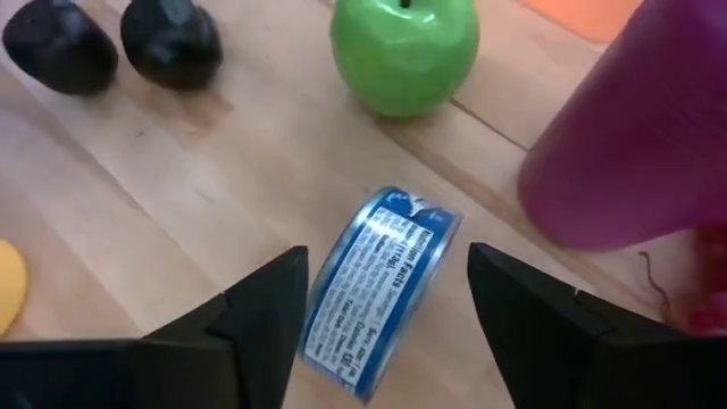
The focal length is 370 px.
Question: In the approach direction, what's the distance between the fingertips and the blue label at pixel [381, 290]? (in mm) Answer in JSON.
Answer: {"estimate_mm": 6}

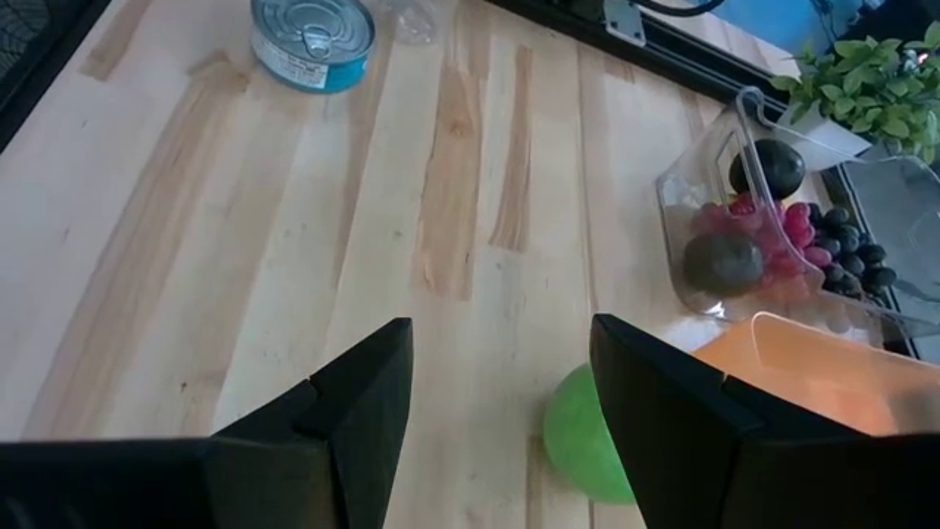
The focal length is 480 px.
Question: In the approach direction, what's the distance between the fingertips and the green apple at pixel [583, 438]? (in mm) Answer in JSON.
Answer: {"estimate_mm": 105}

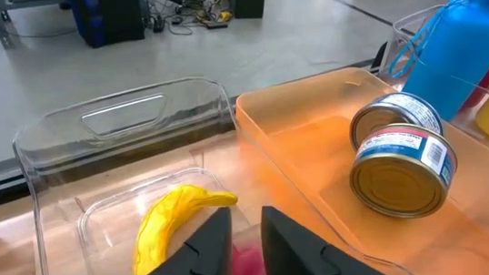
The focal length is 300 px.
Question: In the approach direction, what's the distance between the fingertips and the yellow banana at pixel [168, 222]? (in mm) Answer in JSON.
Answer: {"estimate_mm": 117}

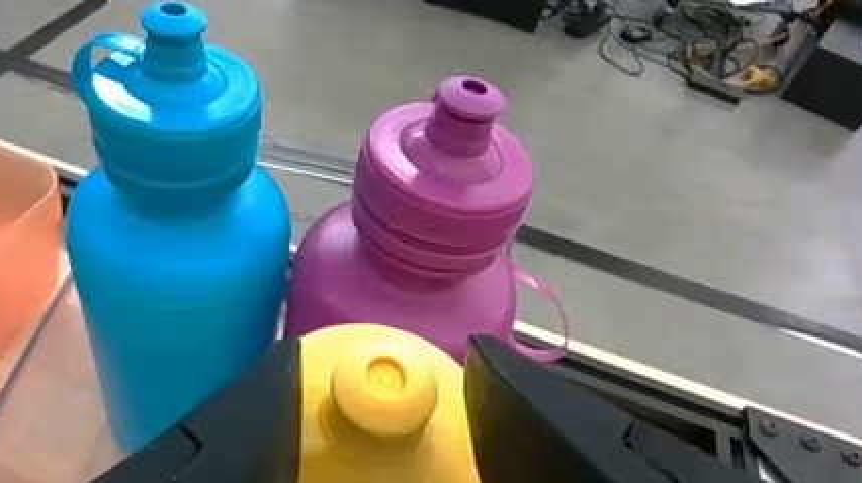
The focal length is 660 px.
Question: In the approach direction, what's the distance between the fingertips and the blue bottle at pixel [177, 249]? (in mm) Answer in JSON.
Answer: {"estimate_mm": 84}

